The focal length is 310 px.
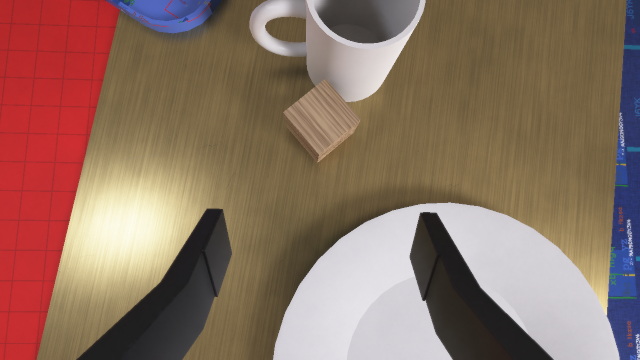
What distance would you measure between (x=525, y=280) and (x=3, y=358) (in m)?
0.39

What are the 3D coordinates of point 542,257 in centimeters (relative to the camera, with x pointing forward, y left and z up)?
(22.7, -16.4, -5.7)

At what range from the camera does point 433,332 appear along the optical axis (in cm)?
23.0

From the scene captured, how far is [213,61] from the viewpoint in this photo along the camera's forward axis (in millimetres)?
247

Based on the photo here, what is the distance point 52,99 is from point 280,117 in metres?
0.18

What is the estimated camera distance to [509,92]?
0.25 meters

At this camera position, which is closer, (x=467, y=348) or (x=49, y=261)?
(x=467, y=348)

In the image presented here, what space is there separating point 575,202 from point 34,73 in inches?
17.37

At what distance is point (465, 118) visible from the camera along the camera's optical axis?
0.821 feet

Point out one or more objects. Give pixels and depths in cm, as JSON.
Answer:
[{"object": "mug", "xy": [335, 52], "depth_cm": 17.8}, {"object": "cube", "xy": [321, 120], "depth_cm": 20.8}]

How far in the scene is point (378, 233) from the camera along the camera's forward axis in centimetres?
22.4

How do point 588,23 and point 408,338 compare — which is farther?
point 588,23

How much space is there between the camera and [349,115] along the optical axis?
209 millimetres

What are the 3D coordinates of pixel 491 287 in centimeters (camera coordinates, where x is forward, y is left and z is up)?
(23.4, -13.0, -8.1)

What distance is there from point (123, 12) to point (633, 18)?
1476 millimetres

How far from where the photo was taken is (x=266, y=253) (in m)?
0.23

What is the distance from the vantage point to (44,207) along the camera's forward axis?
0.767 ft

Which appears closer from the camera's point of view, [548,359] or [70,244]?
[548,359]
